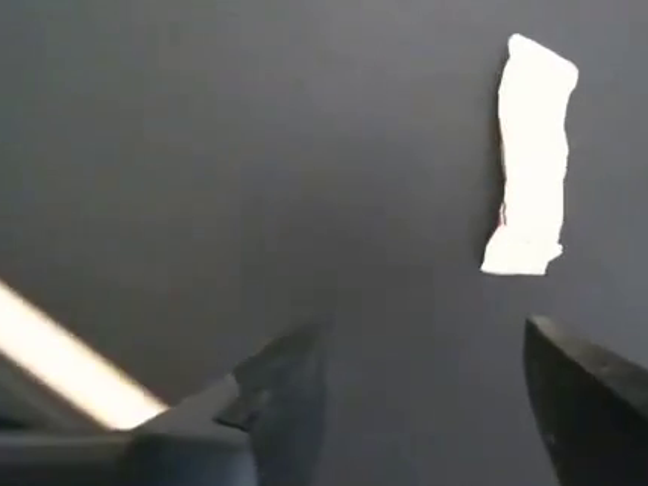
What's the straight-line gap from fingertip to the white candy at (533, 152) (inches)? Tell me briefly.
roughly 3.8 inches
